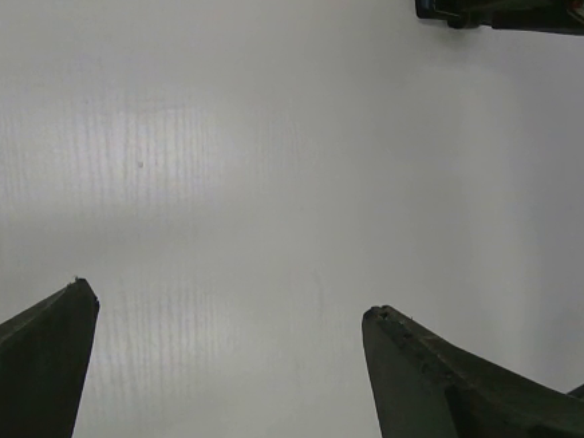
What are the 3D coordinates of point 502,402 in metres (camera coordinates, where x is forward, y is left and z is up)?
(0.079, -0.031, -0.027)

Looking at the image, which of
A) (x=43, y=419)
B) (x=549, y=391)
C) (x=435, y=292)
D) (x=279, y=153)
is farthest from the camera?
(x=435, y=292)

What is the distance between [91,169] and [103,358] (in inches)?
3.83

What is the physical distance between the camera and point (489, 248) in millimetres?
505

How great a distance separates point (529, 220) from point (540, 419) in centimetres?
52.9

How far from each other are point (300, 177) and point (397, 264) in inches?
4.68

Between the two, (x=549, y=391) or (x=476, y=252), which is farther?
(x=476, y=252)

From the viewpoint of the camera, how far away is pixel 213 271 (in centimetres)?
30.6

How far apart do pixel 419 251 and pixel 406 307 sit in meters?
0.047

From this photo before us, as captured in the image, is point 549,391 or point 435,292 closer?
point 549,391

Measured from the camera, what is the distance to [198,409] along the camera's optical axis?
299 millimetres

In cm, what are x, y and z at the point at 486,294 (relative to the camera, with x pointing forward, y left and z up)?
(50.3, -18.2, -7.1)

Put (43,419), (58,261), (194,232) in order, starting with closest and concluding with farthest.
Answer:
(43,419) < (58,261) < (194,232)

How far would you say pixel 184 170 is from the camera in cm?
29.3

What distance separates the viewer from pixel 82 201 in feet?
0.837

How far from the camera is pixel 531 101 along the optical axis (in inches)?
21.66

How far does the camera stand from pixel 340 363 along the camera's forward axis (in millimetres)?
376

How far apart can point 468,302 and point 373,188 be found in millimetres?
164

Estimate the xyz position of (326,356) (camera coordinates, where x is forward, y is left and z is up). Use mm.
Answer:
(366, -24, -97)

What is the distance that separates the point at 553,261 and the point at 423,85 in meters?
0.285

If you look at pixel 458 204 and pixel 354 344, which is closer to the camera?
pixel 354 344

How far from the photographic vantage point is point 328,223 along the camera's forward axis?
1.204 feet

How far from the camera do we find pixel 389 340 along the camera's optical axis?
124 mm
